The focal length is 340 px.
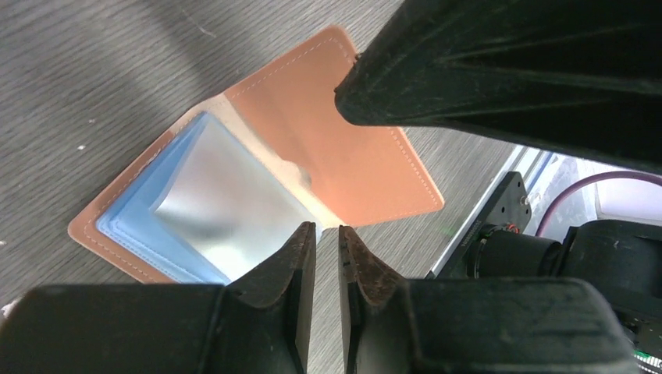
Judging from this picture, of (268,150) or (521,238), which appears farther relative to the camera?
(521,238)

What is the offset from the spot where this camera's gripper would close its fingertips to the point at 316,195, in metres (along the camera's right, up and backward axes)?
(-0.005, 0.015, -0.032)

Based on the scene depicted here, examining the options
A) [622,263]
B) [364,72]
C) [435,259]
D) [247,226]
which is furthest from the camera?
[435,259]

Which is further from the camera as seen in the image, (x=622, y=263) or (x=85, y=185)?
(x=622, y=263)

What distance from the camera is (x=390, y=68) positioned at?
70 mm

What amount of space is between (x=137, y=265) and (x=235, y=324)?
5.09 inches

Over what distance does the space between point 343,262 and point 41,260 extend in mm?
123

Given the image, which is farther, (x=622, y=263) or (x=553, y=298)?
(x=622, y=263)

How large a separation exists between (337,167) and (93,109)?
10.6 centimetres

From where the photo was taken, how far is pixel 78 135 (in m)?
0.137

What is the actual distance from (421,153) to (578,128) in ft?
0.650

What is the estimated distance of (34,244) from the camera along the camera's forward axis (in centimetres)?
13.2

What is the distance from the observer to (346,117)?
3.60 inches

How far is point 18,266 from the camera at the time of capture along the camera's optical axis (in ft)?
0.424

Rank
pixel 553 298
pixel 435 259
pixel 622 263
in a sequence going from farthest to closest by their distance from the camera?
pixel 435 259 → pixel 622 263 → pixel 553 298

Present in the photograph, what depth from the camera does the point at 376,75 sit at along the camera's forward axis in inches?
2.93

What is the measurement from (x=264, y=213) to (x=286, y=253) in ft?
0.235

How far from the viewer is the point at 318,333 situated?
0.735 feet

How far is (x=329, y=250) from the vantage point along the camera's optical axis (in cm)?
22.2

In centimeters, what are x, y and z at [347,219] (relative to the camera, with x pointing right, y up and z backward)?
(0.9, -1.7, -19.1)

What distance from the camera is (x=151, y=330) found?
31 millimetres

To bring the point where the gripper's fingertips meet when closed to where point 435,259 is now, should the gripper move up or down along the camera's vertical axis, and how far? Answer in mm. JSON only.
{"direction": "down", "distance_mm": 43}

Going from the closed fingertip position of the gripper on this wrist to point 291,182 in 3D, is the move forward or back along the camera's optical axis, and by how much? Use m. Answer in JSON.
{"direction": "forward", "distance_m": 0.030}

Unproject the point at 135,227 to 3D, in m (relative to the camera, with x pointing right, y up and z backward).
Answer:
(-0.081, -0.016, -0.139)

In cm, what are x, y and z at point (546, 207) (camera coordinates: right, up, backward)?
(26.9, -2.3, -41.8)

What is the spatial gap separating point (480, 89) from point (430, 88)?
10mm

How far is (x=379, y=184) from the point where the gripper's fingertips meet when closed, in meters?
0.033
